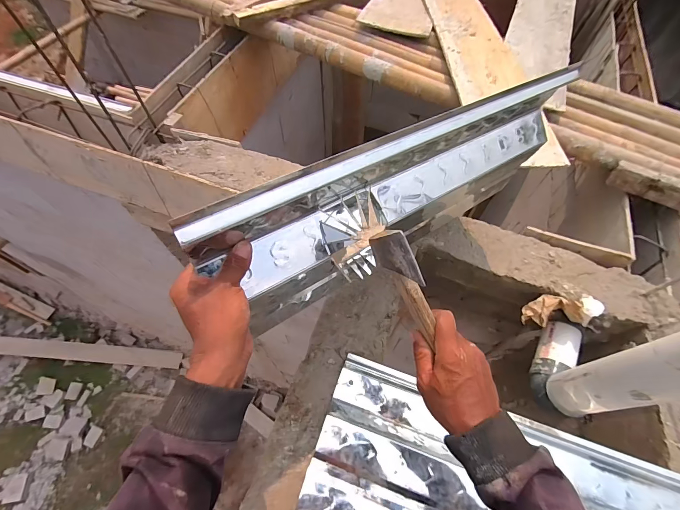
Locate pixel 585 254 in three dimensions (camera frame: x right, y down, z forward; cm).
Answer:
(58.0, -0.1, 77.2)

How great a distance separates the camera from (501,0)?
1212mm

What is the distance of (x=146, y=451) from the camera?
249 millimetres

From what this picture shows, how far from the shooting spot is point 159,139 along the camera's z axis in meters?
1.007

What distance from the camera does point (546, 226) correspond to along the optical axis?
128.9 centimetres

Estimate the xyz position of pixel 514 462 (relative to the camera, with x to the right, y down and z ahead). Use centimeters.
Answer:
(15.4, 18.3, 28.9)

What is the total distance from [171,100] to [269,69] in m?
0.493

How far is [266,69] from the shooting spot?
1358mm

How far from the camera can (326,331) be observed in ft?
2.122

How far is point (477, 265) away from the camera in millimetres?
729

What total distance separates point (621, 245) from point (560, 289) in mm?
247

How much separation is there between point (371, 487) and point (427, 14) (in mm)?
1358

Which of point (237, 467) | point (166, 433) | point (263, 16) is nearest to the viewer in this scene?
point (166, 433)

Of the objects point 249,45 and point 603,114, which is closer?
point 603,114

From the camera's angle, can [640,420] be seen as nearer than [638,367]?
No

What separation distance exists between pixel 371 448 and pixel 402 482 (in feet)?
0.202

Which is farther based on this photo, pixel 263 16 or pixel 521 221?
pixel 521 221

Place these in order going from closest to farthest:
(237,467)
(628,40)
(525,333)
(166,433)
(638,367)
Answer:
(166,433) → (638,367) → (237,467) → (525,333) → (628,40)

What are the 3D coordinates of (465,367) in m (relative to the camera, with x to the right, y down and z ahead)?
(0.126, 0.113, 0.327)

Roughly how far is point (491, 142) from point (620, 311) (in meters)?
0.491

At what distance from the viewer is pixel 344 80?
2.101 m

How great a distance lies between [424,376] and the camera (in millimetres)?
350

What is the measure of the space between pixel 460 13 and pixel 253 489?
1.434m
